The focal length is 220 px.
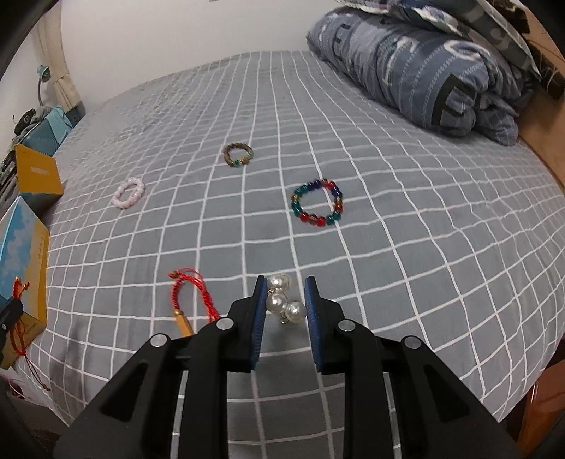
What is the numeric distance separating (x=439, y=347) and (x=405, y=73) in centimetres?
47.3

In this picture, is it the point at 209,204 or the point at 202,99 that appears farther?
the point at 202,99

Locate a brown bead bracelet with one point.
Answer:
[238, 155]

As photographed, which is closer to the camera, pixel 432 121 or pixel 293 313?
pixel 293 313

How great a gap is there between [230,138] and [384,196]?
286 mm

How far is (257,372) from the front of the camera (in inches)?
5.45

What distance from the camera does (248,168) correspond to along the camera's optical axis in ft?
0.958

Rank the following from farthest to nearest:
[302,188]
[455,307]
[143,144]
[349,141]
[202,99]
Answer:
1. [202,99]
2. [143,144]
3. [349,141]
4. [302,188]
5. [455,307]

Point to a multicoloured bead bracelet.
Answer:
(318,203)

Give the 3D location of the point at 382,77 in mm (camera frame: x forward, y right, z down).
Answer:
(391, 226, -367)

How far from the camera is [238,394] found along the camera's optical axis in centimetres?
12.5

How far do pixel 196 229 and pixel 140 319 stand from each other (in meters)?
0.117

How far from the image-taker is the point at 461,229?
197 mm

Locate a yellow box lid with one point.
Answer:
(37, 173)

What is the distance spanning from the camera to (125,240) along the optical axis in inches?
8.74

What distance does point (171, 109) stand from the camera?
561 millimetres

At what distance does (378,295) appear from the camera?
0.566 feet

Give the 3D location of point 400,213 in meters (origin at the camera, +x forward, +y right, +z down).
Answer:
(0.221, 0.126, -0.019)

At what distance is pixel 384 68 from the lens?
36.5 cm

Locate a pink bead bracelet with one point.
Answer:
(129,192)

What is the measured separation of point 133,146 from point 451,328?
0.678 m
